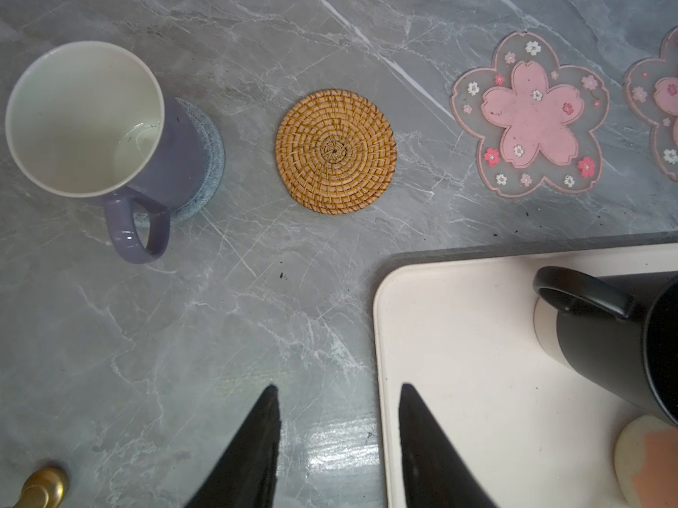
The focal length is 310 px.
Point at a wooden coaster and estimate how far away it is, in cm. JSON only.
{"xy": [337, 147], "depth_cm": 27.6}
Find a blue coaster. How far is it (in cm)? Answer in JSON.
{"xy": [207, 132], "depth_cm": 26.9}
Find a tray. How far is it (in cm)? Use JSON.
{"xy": [531, 422], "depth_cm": 25.9}
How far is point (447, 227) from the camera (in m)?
0.277
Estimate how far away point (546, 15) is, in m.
0.310
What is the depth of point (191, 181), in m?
0.235
